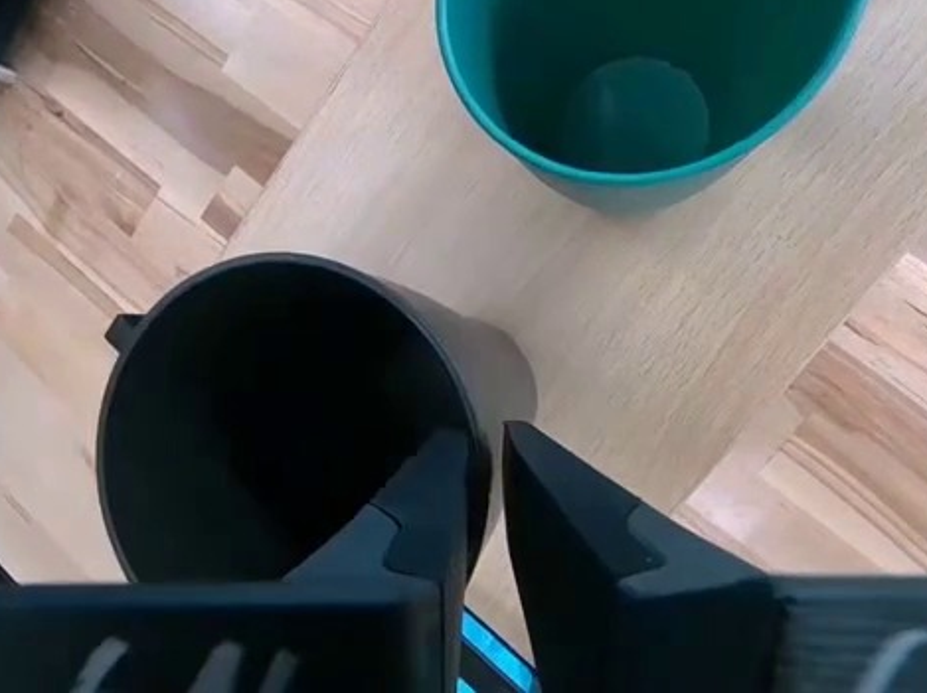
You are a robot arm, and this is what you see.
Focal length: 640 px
Straight-line range from the fingertips to the black cup at column 281, row 427: 8.2 centimeters.
